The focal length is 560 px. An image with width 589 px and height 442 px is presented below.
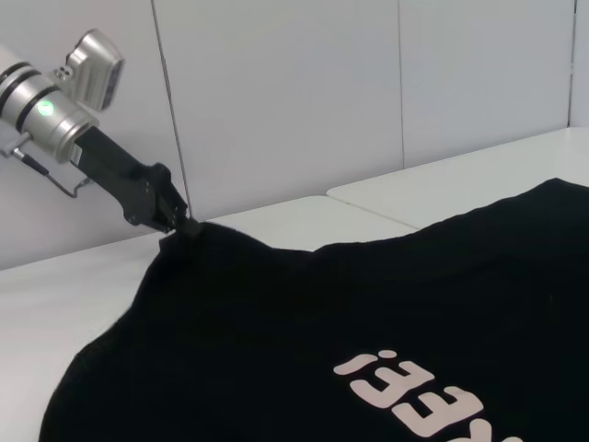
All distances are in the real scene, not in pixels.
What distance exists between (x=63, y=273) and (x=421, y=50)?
0.657 metres

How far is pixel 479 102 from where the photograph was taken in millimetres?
1027

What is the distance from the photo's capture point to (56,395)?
1.326 ft

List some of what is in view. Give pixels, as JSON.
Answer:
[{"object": "green light", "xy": [45, 108]}]

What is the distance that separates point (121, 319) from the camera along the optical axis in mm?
507

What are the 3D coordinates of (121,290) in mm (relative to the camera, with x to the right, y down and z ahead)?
(-194, 74, 607)

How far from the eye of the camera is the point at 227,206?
0.857m

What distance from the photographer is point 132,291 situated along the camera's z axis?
23.67 inches

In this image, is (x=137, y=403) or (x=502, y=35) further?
(x=502, y=35)

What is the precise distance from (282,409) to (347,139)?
61.7 cm

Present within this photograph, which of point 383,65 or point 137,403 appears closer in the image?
point 137,403

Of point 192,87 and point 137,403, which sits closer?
point 137,403

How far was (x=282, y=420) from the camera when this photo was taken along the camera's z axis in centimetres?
36.0

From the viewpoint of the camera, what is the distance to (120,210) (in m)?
0.779

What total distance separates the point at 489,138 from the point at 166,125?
61.2 cm

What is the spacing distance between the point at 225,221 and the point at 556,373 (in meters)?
0.514

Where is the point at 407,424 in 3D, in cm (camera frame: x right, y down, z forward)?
(6.6, 12.5, 34.7)

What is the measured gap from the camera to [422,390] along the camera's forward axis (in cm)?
37.8
